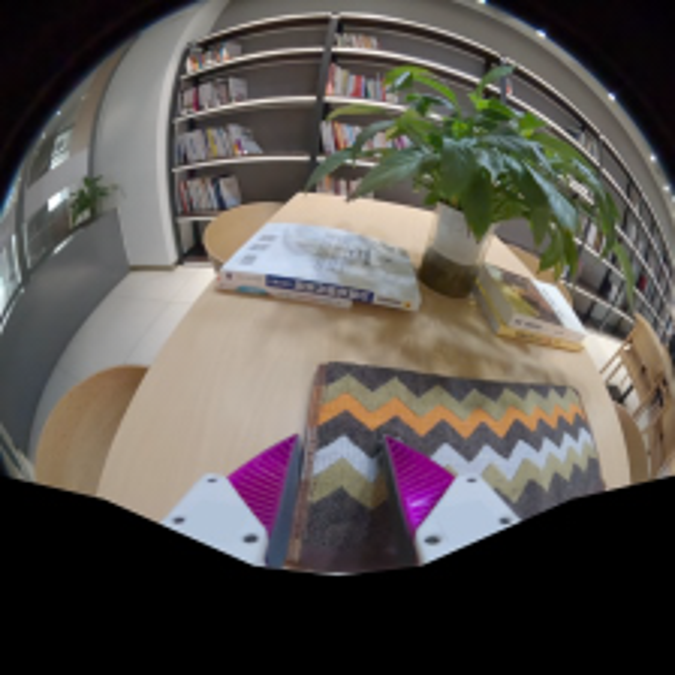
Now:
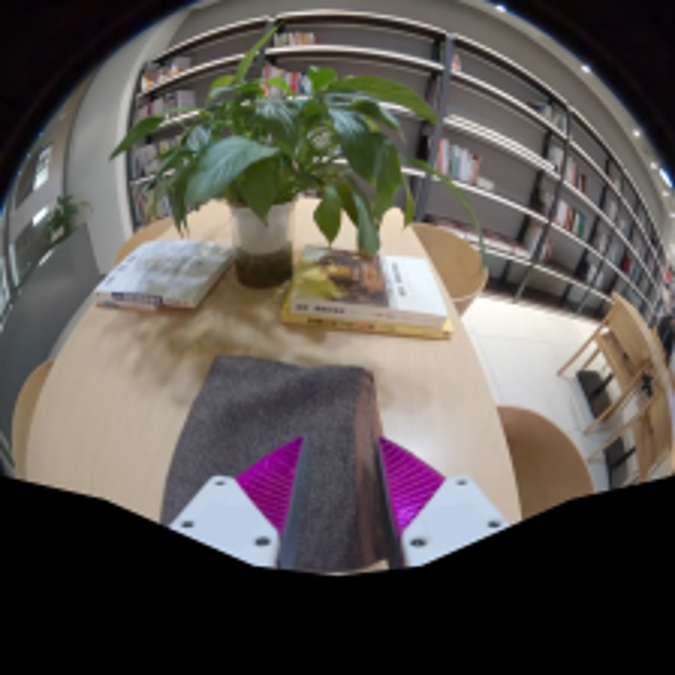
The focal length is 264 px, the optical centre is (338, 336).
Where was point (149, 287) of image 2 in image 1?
[341, 278]
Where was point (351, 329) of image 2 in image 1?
[539, 343]
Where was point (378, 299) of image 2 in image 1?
[555, 319]
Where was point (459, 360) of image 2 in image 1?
[590, 367]
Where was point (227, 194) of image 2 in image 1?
[454, 197]
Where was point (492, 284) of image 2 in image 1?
hidden
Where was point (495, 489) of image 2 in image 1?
[619, 449]
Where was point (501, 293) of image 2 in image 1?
hidden
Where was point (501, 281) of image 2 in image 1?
hidden
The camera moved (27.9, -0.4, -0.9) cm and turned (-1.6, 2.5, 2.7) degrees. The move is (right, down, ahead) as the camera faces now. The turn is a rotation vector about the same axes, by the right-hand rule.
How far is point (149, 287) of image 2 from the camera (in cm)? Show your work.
Match in image 1: (341, 278)
Lens distortion: too large to triangulate
Depth by eye: about 32.3 cm
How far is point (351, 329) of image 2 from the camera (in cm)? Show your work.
Match in image 1: (539, 343)
Lens distortion: too large to triangulate
Depth by eye: about 34.0 cm
